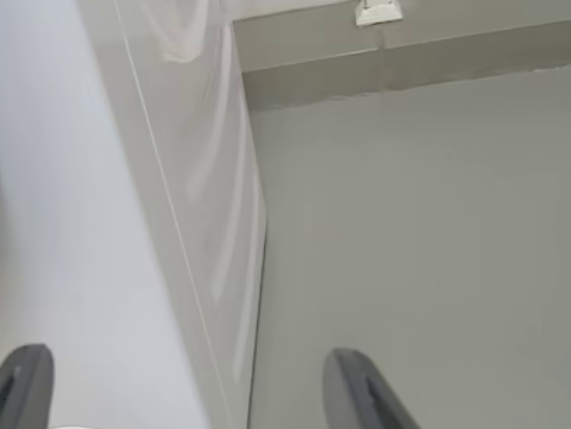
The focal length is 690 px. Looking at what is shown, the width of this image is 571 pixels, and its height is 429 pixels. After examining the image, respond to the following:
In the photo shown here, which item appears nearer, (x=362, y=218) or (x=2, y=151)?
(x=2, y=151)

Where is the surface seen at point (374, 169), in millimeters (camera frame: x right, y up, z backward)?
(115, 59, -957)

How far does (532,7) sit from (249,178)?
25.50 inches

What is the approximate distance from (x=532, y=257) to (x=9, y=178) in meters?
0.575

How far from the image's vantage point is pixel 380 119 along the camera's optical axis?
105.8cm

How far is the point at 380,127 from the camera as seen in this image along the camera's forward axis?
1037 mm

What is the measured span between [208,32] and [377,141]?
0.497 m

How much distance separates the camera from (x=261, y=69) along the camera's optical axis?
1.094m

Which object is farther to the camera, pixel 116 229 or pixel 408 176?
pixel 408 176

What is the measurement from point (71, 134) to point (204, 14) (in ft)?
0.795

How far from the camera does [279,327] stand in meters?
0.723

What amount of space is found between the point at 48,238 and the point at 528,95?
33.24 inches

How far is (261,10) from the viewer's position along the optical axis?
120.4cm

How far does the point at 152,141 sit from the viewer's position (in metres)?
0.393

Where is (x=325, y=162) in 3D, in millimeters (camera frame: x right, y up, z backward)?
(53, 72, -989)

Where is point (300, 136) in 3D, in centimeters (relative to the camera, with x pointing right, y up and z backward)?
(1.9, 11.7, -105.4)

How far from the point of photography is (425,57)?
109.7 centimetres

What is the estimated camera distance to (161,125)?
41.2cm

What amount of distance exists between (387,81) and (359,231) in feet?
1.167

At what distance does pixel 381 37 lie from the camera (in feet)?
3.662
